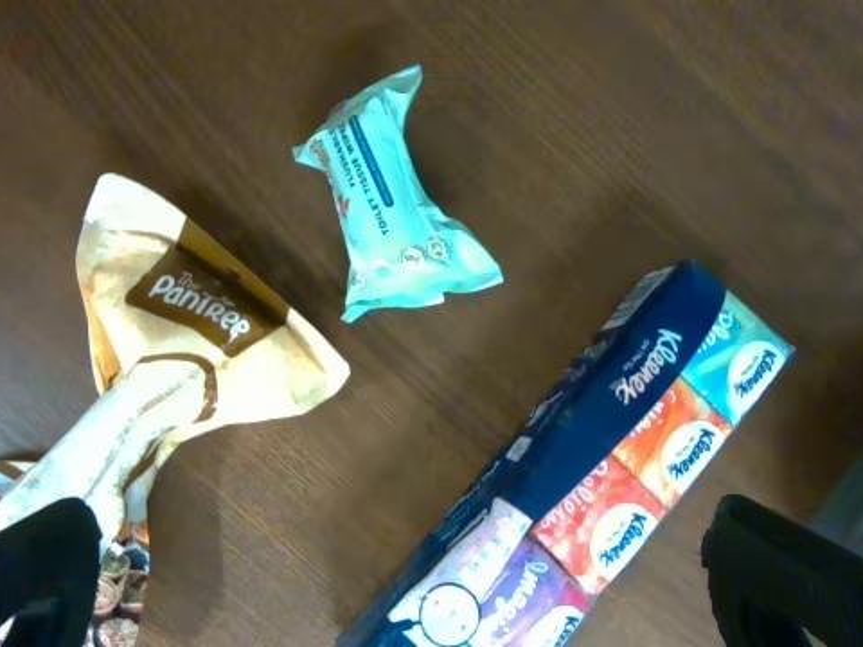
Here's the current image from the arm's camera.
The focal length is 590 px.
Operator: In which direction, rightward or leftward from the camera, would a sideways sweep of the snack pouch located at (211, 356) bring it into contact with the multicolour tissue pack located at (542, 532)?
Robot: rightward
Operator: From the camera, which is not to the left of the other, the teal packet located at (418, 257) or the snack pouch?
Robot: the teal packet
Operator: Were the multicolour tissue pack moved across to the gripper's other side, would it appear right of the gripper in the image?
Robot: no
